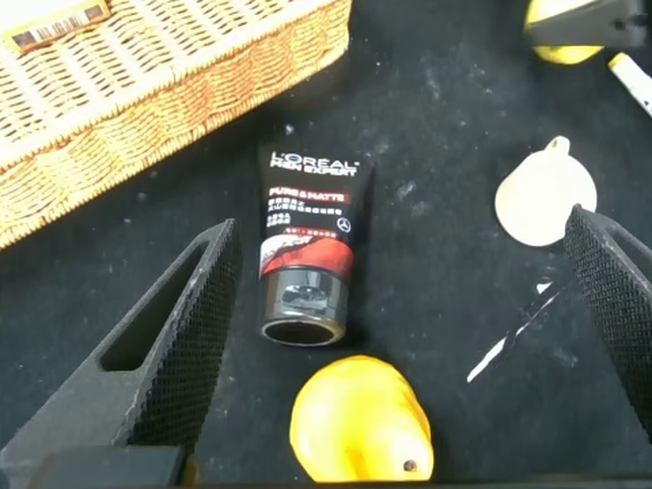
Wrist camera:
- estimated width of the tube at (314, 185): 0.05 m.
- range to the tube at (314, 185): 0.27 m.
